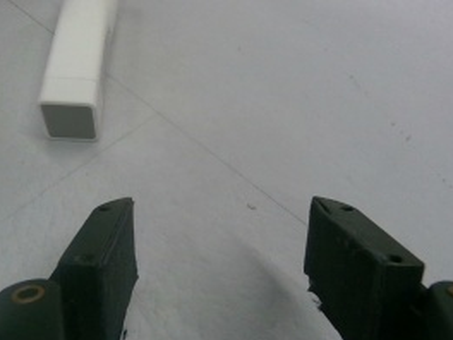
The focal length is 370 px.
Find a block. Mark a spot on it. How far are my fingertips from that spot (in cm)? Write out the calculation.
Where the fingertips would meet: at (217, 227), depth ≈ 11.2 cm
Block: at (78, 72), depth ≈ 13.1 cm
Ahead = object depth - fingertip depth = 13.1 - 11.2 = 1.9 cm
Right of the fingertips ≈ -4.8 cm
Down from the fingertips ≈ -5.3 cm
Total distance = √(ahead² + right² + down²) = √(1.9² + (-4.8)² + (-5.3)²) = 7.4 cm
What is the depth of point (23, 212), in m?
0.123
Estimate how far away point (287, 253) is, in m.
0.125
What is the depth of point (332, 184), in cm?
14.3
